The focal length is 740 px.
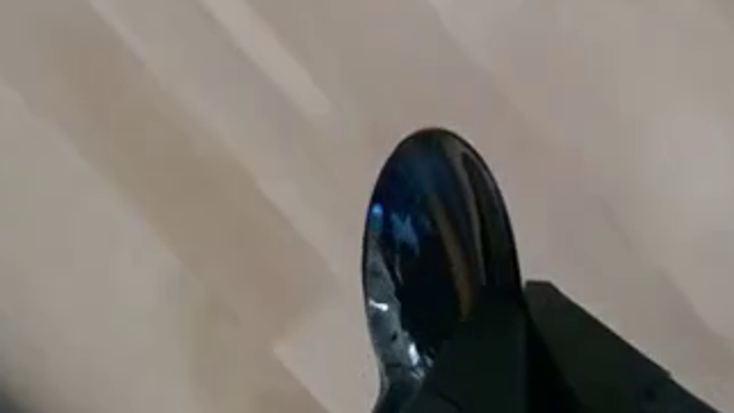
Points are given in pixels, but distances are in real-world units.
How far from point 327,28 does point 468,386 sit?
19.7 cm

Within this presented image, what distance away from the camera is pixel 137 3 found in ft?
0.881

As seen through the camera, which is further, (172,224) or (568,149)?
(172,224)

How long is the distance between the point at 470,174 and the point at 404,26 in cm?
14.6

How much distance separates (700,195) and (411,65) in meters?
0.105

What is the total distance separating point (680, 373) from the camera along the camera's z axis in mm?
255

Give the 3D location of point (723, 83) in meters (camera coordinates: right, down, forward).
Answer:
(0.112, -0.039, 0.223)

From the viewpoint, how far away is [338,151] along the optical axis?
0.870ft

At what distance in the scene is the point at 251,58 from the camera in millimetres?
263

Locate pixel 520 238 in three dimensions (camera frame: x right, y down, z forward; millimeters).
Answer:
(54, 11, 256)

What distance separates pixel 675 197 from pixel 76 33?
0.220 metres

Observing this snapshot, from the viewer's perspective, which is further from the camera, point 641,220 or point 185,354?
point 185,354

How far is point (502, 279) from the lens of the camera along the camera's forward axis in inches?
4.19

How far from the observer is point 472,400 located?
0.070 m

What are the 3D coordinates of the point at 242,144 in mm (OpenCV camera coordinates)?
(-44, -22, 274)

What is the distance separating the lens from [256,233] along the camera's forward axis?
28.4cm

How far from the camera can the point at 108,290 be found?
0.310 m

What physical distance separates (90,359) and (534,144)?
20.7 cm

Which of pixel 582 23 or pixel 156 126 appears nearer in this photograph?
pixel 582 23

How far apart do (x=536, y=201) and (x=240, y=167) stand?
0.108 m

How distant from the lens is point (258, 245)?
285mm
